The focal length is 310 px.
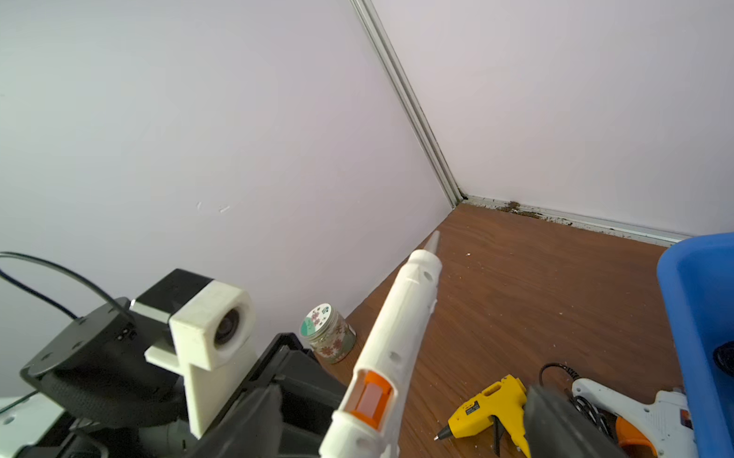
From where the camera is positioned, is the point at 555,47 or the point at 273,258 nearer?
the point at 555,47

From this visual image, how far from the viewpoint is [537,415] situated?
0.08 m

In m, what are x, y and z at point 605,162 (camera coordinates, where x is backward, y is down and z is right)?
(-0.451, -0.094, 0.362)

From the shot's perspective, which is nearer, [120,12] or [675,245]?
[675,245]

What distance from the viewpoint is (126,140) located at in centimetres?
57.2

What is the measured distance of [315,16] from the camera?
64.9cm

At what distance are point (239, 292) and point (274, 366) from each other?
70 millimetres

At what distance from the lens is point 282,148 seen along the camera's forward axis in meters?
0.68

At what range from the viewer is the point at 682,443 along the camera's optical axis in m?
0.27

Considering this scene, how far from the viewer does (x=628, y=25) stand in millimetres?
327

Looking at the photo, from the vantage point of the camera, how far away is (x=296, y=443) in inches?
6.98

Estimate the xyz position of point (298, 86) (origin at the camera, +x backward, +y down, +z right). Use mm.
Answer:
(-667, -279, -139)

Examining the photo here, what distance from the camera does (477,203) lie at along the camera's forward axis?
2.672ft

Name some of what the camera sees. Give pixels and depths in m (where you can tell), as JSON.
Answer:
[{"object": "bright blue box", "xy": [704, 336]}, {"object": "yellow gun", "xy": [495, 408], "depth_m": 0.391}]

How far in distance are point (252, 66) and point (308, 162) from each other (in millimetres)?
200

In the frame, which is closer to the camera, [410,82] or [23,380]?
[23,380]

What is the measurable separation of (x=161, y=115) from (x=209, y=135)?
3.08 inches

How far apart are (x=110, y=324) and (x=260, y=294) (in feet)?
1.73
